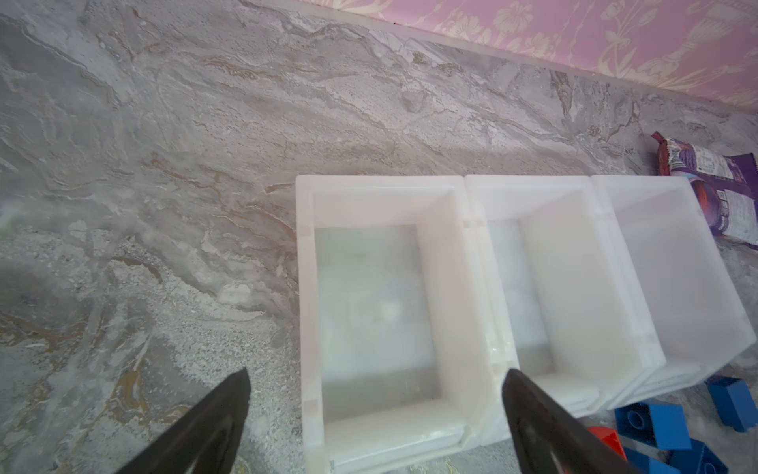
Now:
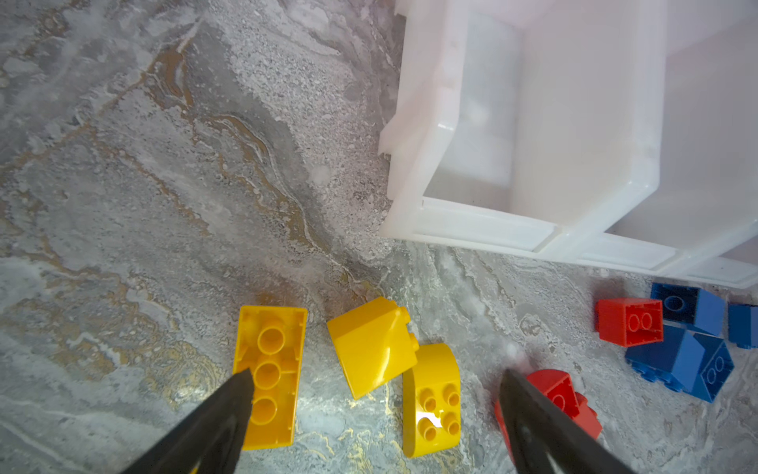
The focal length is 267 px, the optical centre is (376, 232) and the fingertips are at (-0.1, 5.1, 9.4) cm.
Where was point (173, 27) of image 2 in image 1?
[129, 352]
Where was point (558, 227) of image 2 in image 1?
[467, 427]
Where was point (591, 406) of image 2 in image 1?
out of view
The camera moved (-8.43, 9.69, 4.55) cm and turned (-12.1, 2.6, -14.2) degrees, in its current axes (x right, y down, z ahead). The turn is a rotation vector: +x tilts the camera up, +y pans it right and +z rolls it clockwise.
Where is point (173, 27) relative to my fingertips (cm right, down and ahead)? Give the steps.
Same point in image 1: (129, 352)
Lens distortion: small, but non-square pixels can throw off triangulation
Depth ≈ 14.3 cm
Right of the camera ≈ -10.9 cm
Down from the camera ≈ -10.3 cm
Offset = (right, down, depth) - fingertips = (-10.9, -10.3, 14.3) - (-0.1, 5.1, 9.4) = (-10.8, -15.4, 4.9) cm
Would closing now pinch that exact spot? no
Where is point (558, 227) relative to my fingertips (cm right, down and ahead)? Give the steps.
Same point in image 1: (467, 427)
Lens distortion: small
Corrected for the turn = (467, 427) rotated by (12.1, -2.6, 14.2) degrees = (406, 362)
Disparity in x = 406 - 558 = -152 px
Pixels from centre = 406 - 376 = 30 px
Depth = (focal length × move right - pixels from centre × move ahead) / disparity = (267 × (-8.43) - 30 × 4.55) / (-152) = (-2250.81 - 136.5) / (-152) = -2387.31 / (-152) = 15.7 cm
Right of the camera = (x - centre x) × depth / focal length = (558 - 376) × 15.7 / 267 = 10.7 cm
Down from the camera = (y - centre y) × depth / focal length = (227 - 232) × 15.7 / 267 = -0.3 cm
Offset = (right, down, depth) - fingertips = (10.7, -0.3, 15.7) - (-0.1, 5.1, 9.4) = (10.8, -5.4, 6.3) cm
Would closing now pinch that exact spot? no
